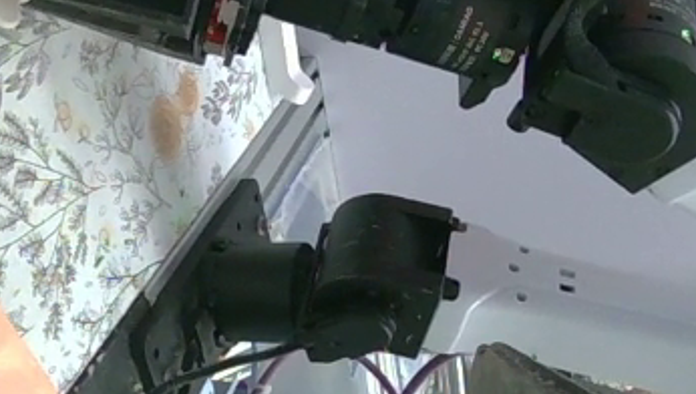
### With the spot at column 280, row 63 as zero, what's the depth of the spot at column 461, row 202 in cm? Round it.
17 centimeters.

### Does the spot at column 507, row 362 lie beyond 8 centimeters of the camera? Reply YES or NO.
YES.

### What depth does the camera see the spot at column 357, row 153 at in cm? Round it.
84 centimeters.

